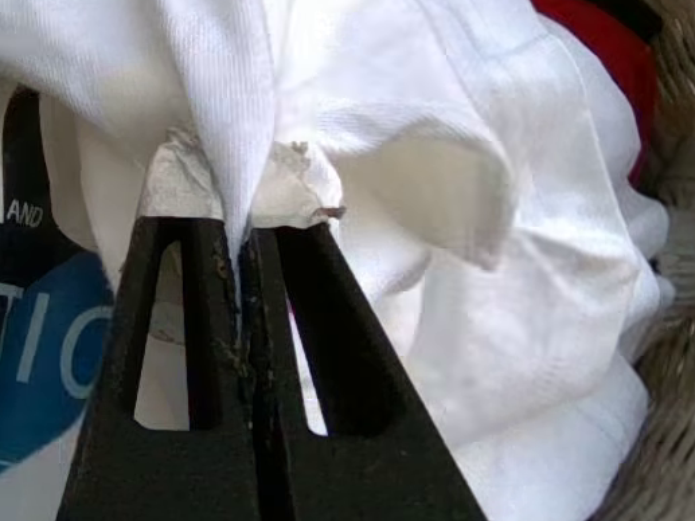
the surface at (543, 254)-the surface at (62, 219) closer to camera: surface at (62, 219)
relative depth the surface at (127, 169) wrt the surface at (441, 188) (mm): -41
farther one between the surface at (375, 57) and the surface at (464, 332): surface at (464, 332)
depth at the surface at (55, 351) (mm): 149
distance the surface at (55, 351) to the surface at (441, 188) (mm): 83
